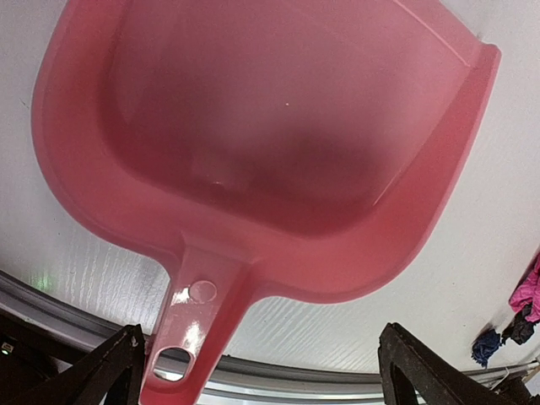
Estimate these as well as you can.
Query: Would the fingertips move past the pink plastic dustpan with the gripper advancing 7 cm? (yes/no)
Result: yes
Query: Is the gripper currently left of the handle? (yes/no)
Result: no
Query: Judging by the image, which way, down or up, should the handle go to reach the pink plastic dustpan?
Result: up
